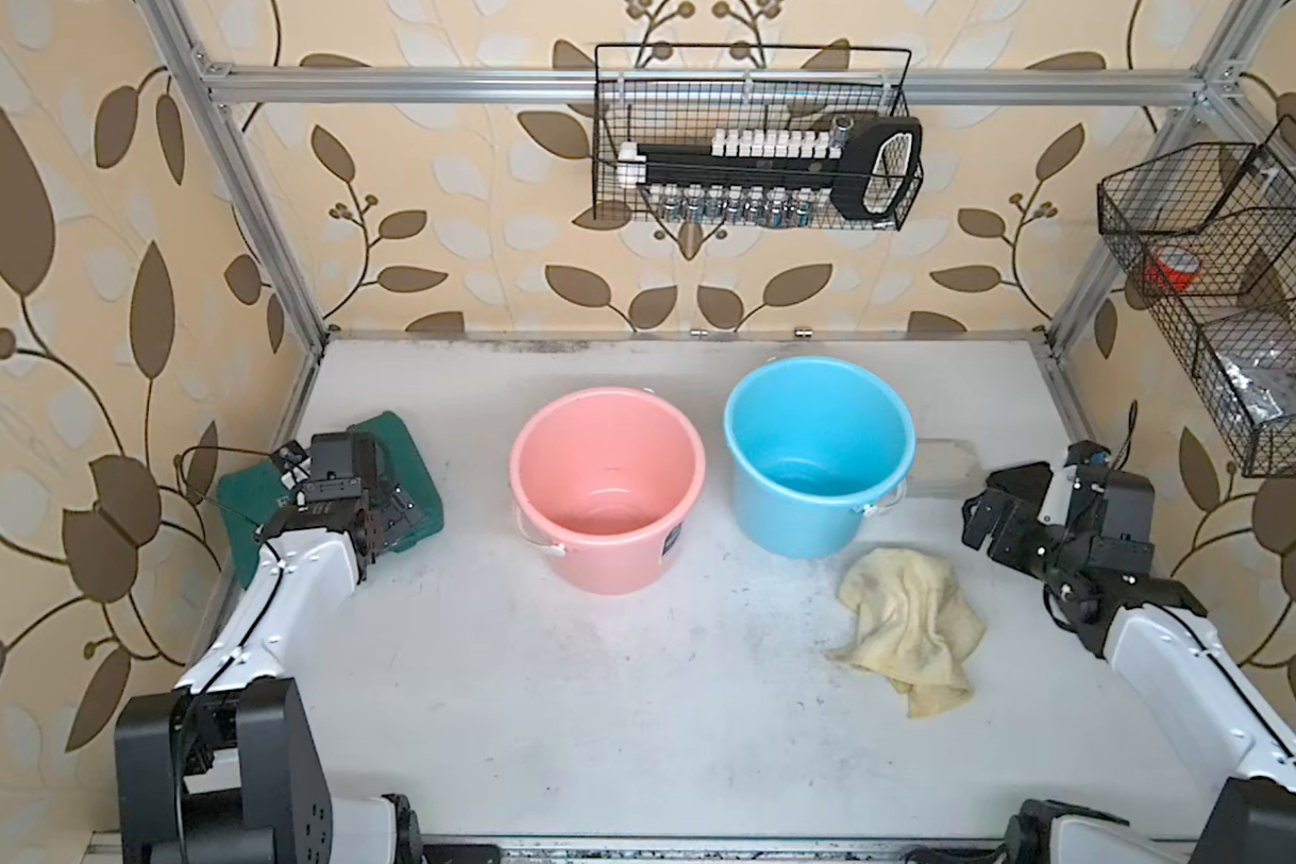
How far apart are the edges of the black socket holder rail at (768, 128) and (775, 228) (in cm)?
11.5
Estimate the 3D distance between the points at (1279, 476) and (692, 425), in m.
0.657
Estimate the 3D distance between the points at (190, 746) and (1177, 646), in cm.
64.5
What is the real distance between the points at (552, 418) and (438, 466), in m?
0.267
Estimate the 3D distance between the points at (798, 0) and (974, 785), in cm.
87.4
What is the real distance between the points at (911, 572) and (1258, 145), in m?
0.582
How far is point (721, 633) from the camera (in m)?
0.930
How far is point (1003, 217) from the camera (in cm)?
109.6
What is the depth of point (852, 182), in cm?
86.1
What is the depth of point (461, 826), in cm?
80.9
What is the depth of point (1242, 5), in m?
0.857
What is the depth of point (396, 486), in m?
0.850
